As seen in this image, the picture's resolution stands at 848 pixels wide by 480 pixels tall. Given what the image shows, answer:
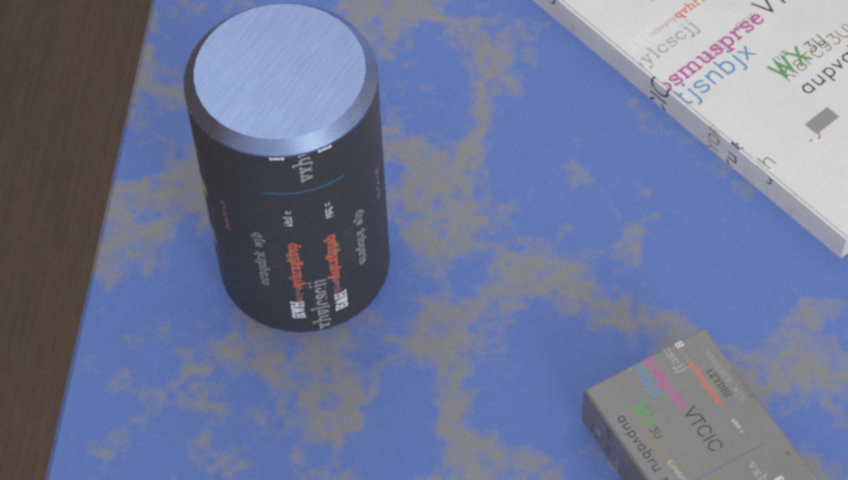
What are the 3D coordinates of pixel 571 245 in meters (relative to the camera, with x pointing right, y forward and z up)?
(0.058, 0.763, -0.002)

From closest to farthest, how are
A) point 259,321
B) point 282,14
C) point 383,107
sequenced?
point 282,14, point 259,321, point 383,107

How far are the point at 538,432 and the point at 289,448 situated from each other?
92 mm

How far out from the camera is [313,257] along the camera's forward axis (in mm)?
697

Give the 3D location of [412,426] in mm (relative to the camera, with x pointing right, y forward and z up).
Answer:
(-4, 721, -69)

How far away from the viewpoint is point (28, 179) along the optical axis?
4.935ft

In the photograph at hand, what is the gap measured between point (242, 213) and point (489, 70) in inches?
6.77

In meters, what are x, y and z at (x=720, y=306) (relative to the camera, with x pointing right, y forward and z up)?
(0.113, 0.747, -0.025)

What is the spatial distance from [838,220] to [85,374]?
293 millimetres

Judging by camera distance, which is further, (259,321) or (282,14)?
(259,321)

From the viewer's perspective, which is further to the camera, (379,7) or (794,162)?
(379,7)

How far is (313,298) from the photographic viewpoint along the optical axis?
720mm

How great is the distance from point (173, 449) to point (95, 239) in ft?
3.406

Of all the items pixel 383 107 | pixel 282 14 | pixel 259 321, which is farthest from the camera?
pixel 383 107

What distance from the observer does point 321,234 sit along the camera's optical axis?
687 millimetres

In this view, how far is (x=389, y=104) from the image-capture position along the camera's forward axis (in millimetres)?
803

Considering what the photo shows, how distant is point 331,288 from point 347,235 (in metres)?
0.030

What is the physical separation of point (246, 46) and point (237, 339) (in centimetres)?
13.0

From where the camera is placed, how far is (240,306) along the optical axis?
2.435 ft

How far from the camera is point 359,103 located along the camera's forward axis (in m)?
0.652

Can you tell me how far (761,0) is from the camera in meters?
0.812

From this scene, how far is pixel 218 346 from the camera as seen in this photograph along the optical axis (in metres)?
0.742
